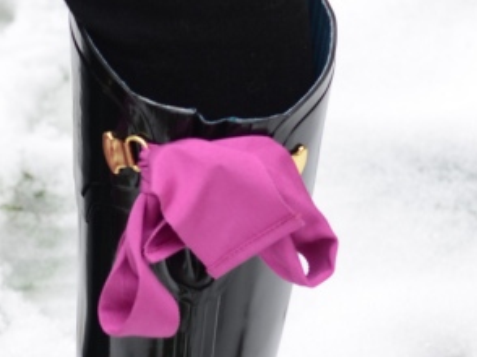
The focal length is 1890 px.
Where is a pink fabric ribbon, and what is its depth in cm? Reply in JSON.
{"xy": [211, 226], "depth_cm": 78.2}
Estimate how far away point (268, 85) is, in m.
0.830
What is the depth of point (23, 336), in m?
1.214
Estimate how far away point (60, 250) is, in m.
1.285
